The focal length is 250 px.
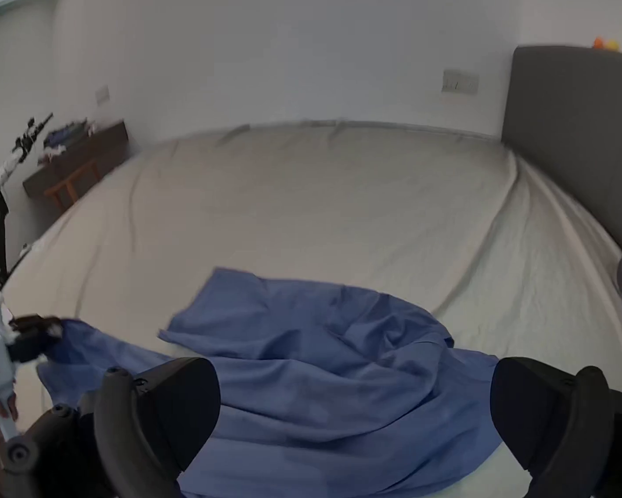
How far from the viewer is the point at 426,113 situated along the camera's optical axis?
0.974m

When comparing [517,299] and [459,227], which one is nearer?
[517,299]

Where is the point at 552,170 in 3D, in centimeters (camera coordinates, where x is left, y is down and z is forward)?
(-79.7, -27.0, 53.4)

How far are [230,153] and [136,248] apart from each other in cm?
53.1

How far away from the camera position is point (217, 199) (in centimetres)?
60.4

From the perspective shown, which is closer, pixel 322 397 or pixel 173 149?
pixel 322 397

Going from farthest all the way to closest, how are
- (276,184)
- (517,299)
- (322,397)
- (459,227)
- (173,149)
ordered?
(173,149)
(276,184)
(459,227)
(517,299)
(322,397)

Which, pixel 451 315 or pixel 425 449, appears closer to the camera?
pixel 425 449

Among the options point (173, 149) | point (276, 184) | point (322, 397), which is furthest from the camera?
point (173, 149)

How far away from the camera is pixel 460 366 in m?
0.225

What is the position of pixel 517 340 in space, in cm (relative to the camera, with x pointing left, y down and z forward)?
(-26.2, 12.3, 23.2)

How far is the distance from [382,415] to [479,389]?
111 millimetres

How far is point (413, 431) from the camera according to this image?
0.604 ft

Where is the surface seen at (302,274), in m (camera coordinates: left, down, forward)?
(0.013, 0.038, 0.379)

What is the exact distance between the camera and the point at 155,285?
1.299 ft

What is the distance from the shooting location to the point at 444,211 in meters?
0.461

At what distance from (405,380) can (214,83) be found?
143.9cm

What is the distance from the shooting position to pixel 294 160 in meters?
0.738

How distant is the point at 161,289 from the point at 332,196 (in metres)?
0.395

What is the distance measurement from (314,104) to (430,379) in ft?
3.930

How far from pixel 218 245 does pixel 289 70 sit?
0.974 meters

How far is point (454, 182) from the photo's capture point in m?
0.554

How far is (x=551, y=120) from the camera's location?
0.498 m
